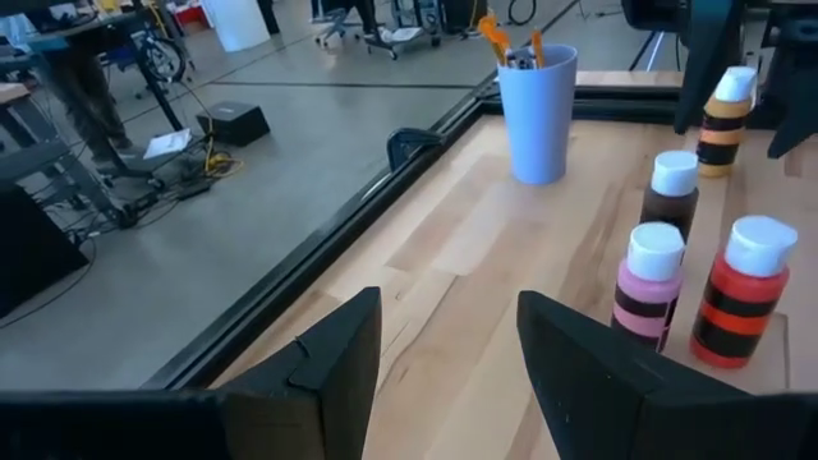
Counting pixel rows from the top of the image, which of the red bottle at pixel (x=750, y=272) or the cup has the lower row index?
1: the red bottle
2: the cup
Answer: 2
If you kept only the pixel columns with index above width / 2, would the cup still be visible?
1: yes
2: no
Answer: 1
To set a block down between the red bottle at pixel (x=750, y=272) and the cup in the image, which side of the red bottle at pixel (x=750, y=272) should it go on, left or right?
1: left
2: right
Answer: 1
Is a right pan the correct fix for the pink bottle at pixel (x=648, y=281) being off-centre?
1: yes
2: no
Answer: 1
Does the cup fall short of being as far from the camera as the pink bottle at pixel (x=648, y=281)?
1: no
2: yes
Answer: 1
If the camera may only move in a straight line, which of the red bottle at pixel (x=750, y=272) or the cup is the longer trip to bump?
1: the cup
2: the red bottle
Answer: 1
